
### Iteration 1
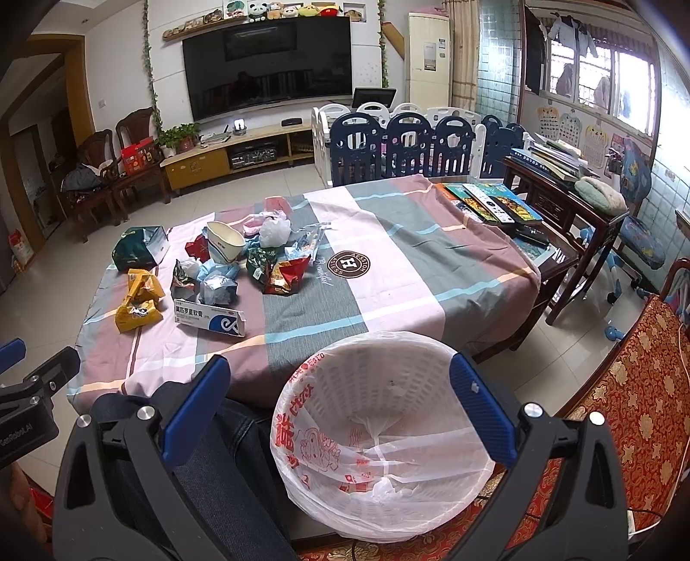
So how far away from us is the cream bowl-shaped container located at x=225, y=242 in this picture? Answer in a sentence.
Seen from the camera, the cream bowl-shaped container located at x=225, y=242 lies at a depth of 46.2 cm.

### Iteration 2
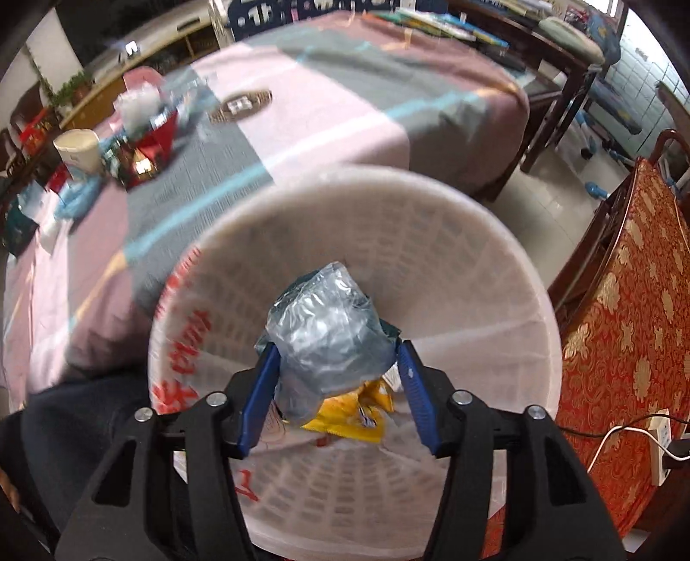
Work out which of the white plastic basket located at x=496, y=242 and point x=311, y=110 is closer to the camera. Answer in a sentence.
Between point x=311, y=110 and the white plastic basket located at x=496, y=242, the nearer to the camera turns out to be the white plastic basket located at x=496, y=242.
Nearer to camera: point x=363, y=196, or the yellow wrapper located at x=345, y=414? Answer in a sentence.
Of point x=363, y=196 and the yellow wrapper located at x=345, y=414, the camera is closer to point x=363, y=196.

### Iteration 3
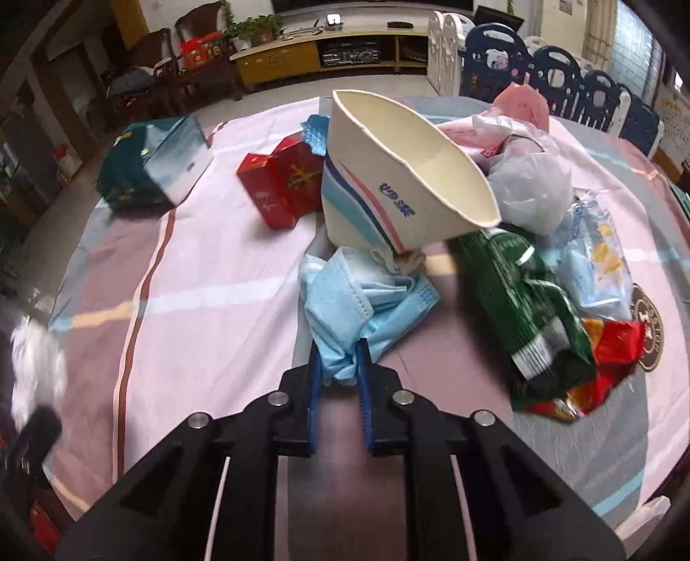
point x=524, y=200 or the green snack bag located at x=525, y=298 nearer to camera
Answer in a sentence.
Comparing point x=524, y=200 and the green snack bag located at x=525, y=298, the smaller distance from the camera belongs to the green snack bag located at x=525, y=298.

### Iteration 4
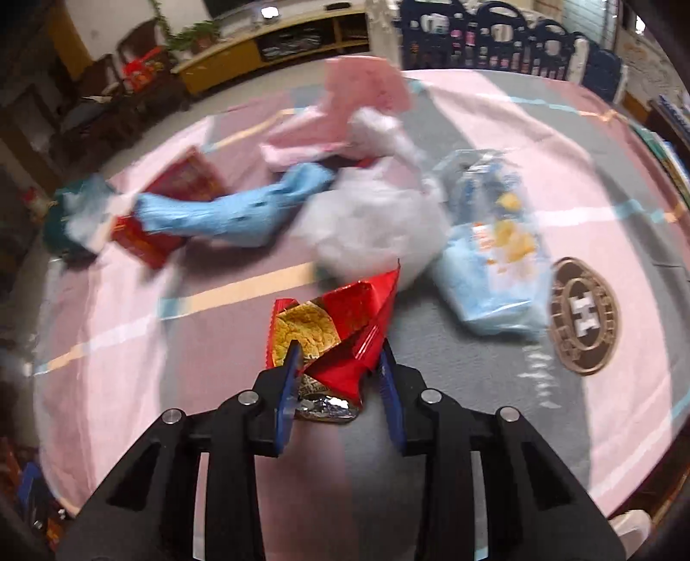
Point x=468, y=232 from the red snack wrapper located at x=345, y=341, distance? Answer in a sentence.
The actual distance between point x=468, y=232 and the red snack wrapper located at x=345, y=341 is close to 9.5 cm.
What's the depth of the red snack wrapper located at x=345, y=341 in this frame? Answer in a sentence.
The distance between the camera and the red snack wrapper located at x=345, y=341 comes out to 10.0 cm.
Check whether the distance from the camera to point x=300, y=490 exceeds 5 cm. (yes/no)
Yes.

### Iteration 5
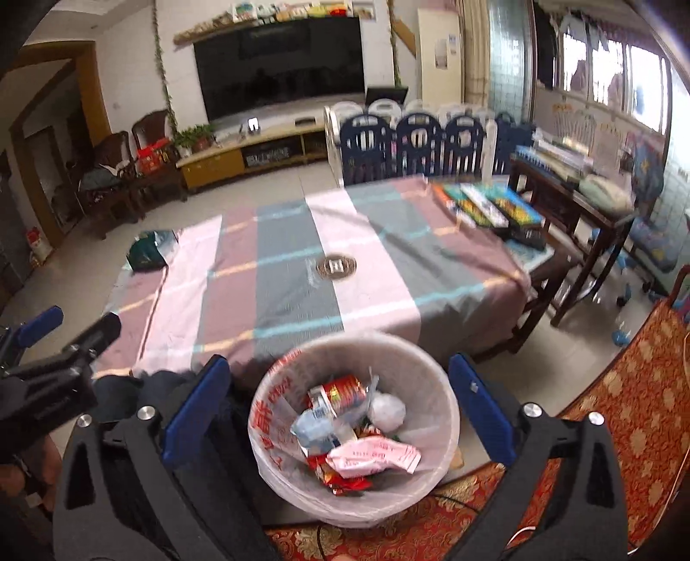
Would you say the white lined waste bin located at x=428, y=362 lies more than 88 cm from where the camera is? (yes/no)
No.
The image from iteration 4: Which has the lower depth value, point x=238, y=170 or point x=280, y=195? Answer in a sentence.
Out of point x=238, y=170 and point x=280, y=195, closest to the camera is point x=280, y=195.
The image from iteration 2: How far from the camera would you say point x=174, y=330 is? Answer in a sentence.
As far as I can tell, point x=174, y=330 is 16.1 cm from the camera.
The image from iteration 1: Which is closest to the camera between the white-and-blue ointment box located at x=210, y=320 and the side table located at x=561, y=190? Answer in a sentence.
Of the white-and-blue ointment box located at x=210, y=320 and the side table located at x=561, y=190, the lower depth value goes to the white-and-blue ointment box.
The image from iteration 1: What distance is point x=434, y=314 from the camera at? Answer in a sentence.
In camera coordinates, point x=434, y=314 has a depth of 41.1 cm.
